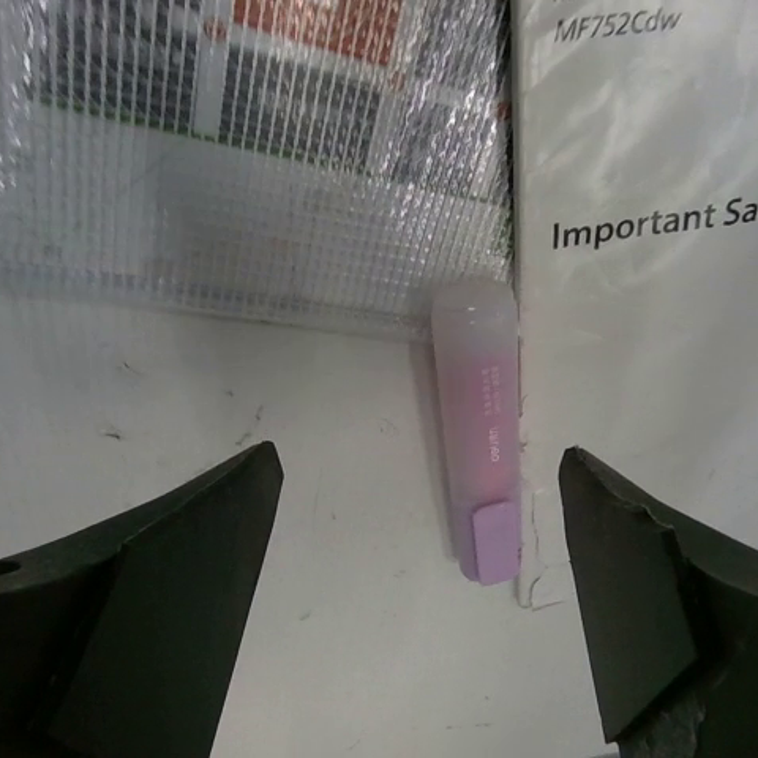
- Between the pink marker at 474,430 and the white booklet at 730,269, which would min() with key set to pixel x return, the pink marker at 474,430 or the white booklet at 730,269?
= the pink marker
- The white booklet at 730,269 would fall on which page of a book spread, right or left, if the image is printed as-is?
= right
